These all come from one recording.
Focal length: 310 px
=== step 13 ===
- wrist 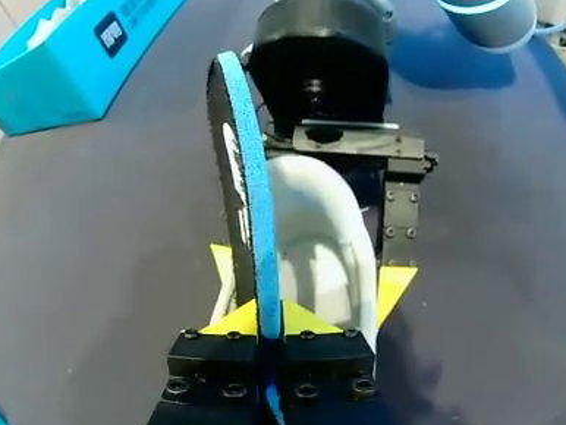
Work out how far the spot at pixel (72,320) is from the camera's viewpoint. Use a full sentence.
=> The depth at the spot at pixel (72,320) is 22.7 centimetres.
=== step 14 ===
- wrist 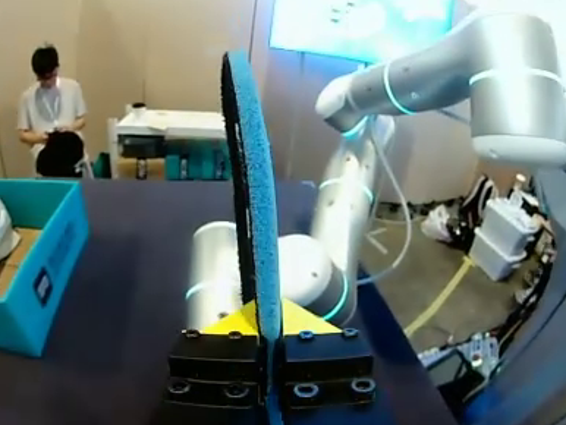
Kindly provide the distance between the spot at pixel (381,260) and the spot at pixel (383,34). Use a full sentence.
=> Going straight from the spot at pixel (381,260) to the spot at pixel (383,34) covers 142.4 centimetres.
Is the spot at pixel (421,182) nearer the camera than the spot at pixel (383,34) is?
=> Nope
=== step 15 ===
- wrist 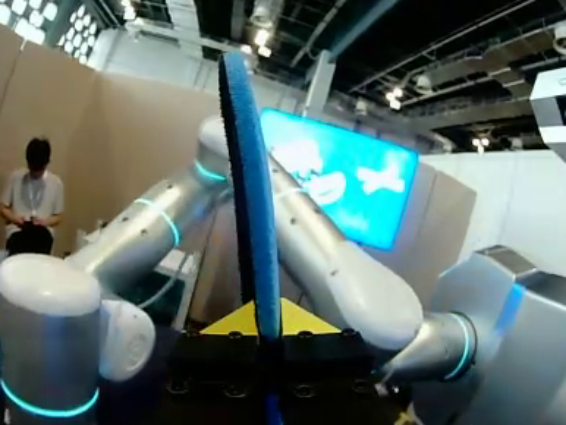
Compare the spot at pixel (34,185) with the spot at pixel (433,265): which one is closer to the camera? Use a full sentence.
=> Between the spot at pixel (34,185) and the spot at pixel (433,265), the lens is nearest to the spot at pixel (34,185).
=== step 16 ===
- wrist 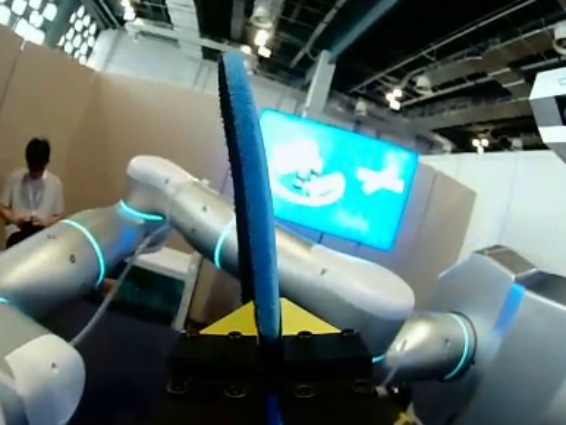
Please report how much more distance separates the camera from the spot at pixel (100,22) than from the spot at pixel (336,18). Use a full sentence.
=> The additional distance from the camera to the spot at pixel (100,22), beyond the spot at pixel (336,18), is 85.7 centimetres.
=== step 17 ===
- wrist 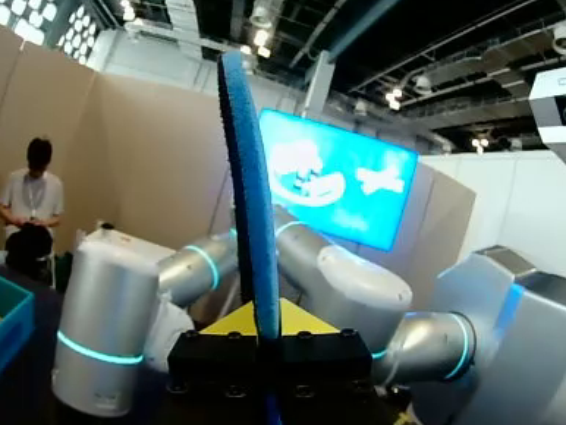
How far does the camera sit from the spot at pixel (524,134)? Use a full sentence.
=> The spot at pixel (524,134) is at a depth of 543.7 centimetres.
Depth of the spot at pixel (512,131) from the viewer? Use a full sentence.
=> From the viewpoint of this photo, the spot at pixel (512,131) is 570.7 centimetres away.
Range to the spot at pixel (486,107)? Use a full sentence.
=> The picture puts the spot at pixel (486,107) at a depth of 530.3 centimetres.
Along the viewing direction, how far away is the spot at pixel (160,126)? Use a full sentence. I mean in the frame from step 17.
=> From where the picture was taken, the spot at pixel (160,126) is about 222.3 centimetres away.
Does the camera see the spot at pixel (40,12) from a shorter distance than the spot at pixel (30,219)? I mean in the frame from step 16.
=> Nope
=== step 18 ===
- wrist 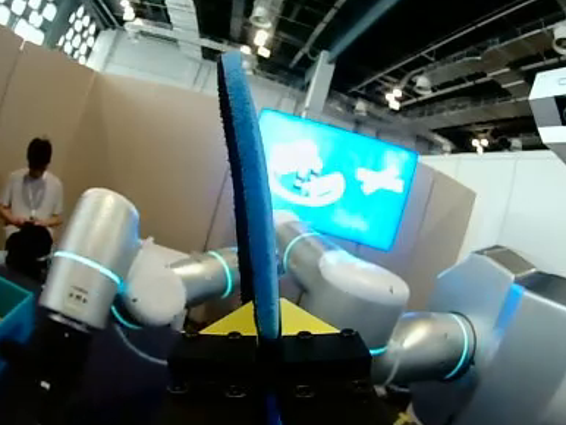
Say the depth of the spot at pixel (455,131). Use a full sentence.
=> The depth of the spot at pixel (455,131) is 709.1 centimetres.
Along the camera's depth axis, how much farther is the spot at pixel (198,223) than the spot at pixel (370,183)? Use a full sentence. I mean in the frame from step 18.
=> The camera's distance to the spot at pixel (198,223) is greater than its distance to the spot at pixel (370,183) by 43.6 centimetres.
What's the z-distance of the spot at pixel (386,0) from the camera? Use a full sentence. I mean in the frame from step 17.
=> The range from the camera to the spot at pixel (386,0) is 349.2 centimetres.
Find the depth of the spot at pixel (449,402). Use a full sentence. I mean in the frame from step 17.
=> Looking through the camera, the spot at pixel (449,402) is about 41.7 centimetres away.
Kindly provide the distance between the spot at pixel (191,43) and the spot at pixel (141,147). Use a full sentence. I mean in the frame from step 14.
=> The straight-line distance between the spot at pixel (191,43) and the spot at pixel (141,147) is 86.1 centimetres.
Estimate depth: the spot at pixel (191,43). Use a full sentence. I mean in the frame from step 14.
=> The z-distance from the camera to the spot at pixel (191,43) is 187.2 centimetres.
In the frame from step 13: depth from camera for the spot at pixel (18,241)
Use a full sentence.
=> The camera is separated from the spot at pixel (18,241) by 28.2 centimetres.
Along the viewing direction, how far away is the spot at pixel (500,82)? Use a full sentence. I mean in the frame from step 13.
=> The spot at pixel (500,82) is at a depth of 26.3 centimetres.
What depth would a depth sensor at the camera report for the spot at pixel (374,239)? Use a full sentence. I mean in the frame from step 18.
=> Judging by eye, the spot at pixel (374,239) is 190.1 centimetres from the camera.
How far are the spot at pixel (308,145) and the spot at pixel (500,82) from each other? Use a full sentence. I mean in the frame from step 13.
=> As the crow flies, the spot at pixel (308,145) to the spot at pixel (500,82) is 27.1 centimetres.
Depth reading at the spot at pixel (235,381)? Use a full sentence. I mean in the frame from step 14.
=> The spot at pixel (235,381) sits 7.7 centimetres from the camera.
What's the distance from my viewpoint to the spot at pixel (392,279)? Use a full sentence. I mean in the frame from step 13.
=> The camera is separated from the spot at pixel (392,279) by 15.1 centimetres.
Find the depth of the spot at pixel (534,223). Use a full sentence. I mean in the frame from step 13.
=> The range from the camera to the spot at pixel (534,223) is 19.4 centimetres.
